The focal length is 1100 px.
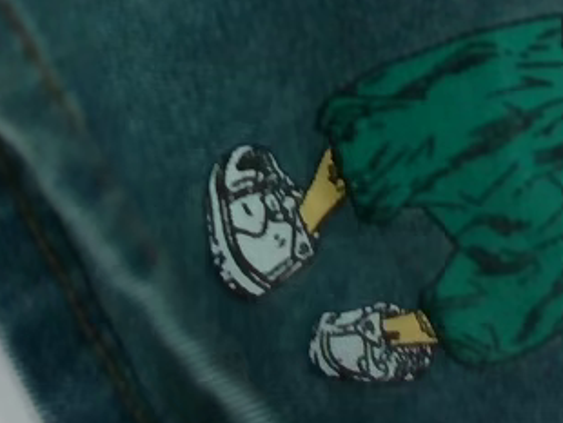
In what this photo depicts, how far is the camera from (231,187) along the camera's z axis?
0.629 ft

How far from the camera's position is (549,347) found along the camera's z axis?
0.216 metres

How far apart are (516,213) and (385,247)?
2.7 centimetres

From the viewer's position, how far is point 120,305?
0.184m

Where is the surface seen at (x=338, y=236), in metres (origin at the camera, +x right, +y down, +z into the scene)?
(0.010, 0.005, 0.200)

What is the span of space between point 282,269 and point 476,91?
5.1 cm

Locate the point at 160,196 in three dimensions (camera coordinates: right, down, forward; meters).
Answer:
(-0.021, -0.002, 0.188)

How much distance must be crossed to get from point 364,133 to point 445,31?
0.026 m

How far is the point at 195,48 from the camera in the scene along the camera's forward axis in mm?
193

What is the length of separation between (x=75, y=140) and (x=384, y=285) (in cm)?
6.2

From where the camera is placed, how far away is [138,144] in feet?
0.616

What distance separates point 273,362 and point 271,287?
13mm

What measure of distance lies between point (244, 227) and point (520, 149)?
0.057 metres

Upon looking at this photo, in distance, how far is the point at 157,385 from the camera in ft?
0.610

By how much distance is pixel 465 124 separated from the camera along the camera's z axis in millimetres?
209

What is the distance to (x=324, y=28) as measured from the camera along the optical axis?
0.201m

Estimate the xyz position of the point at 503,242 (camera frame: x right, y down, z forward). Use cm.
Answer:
(4.1, 0.6, 21.2)

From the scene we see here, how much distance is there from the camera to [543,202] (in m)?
0.214
